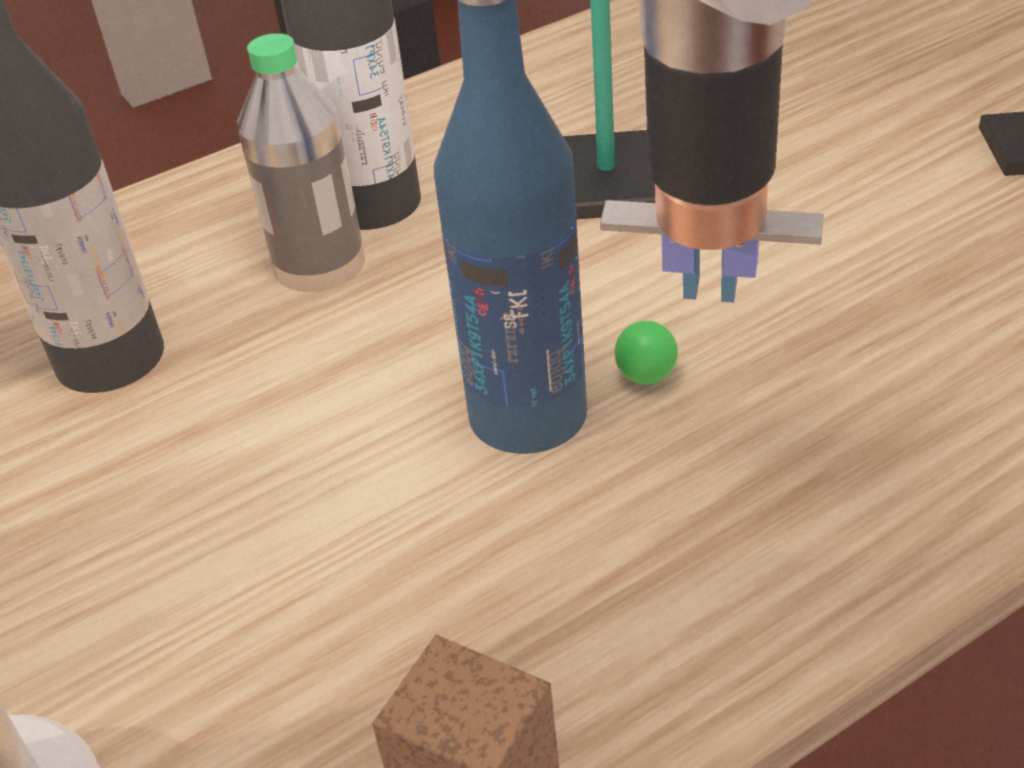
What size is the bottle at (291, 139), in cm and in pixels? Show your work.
Actual size ≈ 18.3 cm
Edge pixels: (265, 35), (329, 288)
Size in the image = √((329 - 265)² + (288 - 35)²) = 261 px
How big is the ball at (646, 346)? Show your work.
Actual size ≈ 4.0 cm
Edge pixels: (646, 320), (646, 383)
Size in the image = 383 - 320 = 63 px
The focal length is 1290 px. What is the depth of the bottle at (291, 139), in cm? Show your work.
Distance = focal length × actual size / size in the image = 1290 × 18.3 / 261 = 90.4 cm
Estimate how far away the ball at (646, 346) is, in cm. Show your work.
Distance = focal length × actual size / size in the image = 1290 × 4.0 / 63 = 81.9 cm
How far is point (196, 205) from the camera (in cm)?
103.3
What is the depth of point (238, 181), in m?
1.05
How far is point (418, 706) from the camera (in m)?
0.58
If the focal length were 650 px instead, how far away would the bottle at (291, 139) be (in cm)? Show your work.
Distance = focal length × actual size / size in the image = 650 × 18.3 / 261 = 45.6 cm
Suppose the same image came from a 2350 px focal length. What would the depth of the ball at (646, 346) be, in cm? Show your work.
Distance = focal length × actual size / size in the image = 2350 × 4.0 / 63 = 149.2 cm
